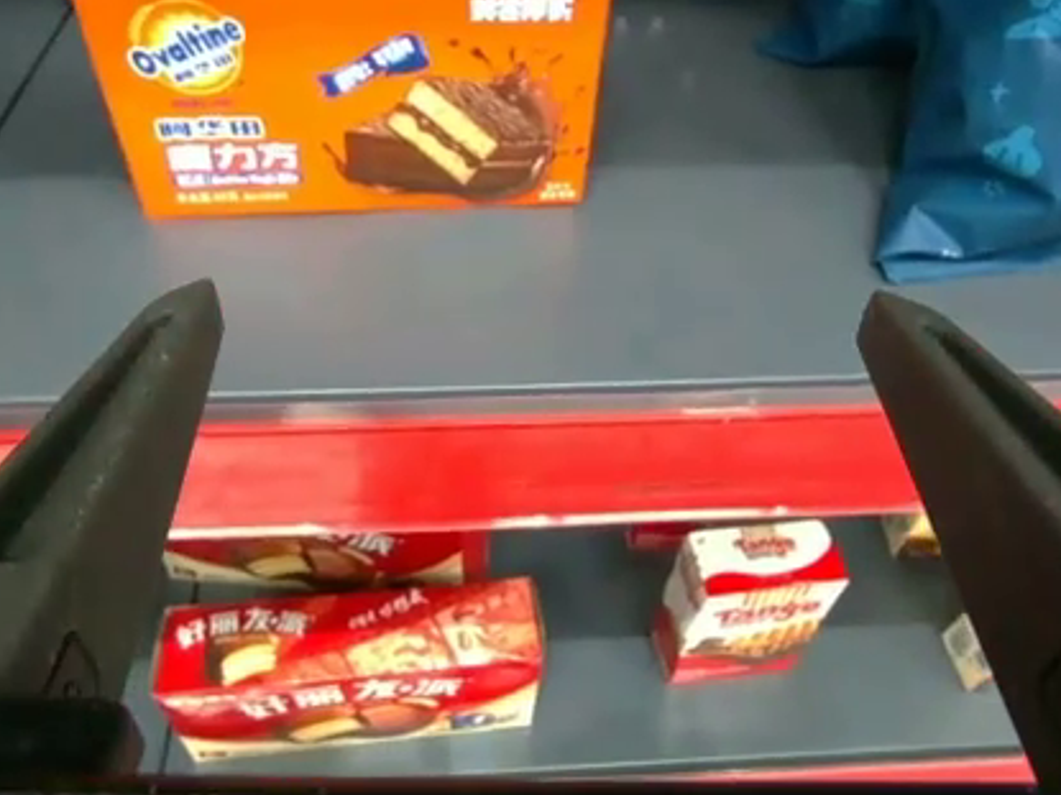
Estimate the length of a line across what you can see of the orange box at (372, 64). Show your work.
Physical size ≈ 17.2 cm
Endpoints: (96, 66), (600, 63)
Size in pixels = √((600 − 96)² + (66 − 63)²) = 504 px
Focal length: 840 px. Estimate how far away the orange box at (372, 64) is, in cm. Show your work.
Distance from the camera = focal length × physical size / size in pixels = 840 × 17.2 / 504 = 28.7 cm
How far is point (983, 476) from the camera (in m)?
0.093
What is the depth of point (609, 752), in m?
0.562
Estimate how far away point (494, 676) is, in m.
0.515
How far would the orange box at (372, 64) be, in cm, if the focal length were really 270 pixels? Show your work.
Distance from the camera = focal length × physical size / size in pixels = 270 × 17.2 / 504 = 9.2 cm
